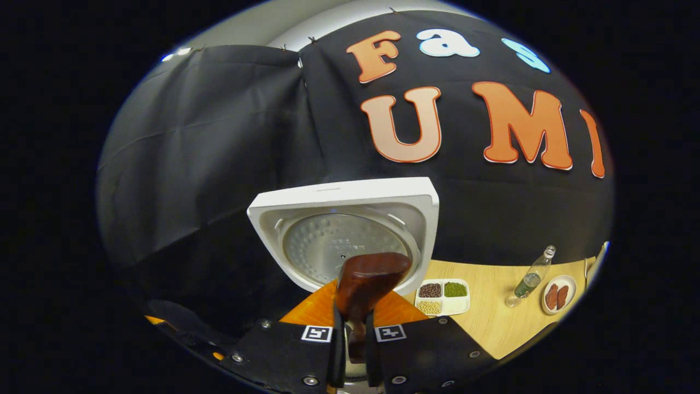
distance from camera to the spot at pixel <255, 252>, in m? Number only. 0.731
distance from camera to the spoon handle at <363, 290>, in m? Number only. 0.073
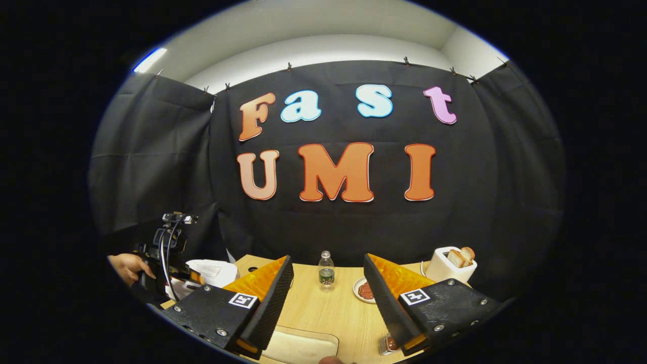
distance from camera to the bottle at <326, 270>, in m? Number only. 0.510
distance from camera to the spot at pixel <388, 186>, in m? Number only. 0.710
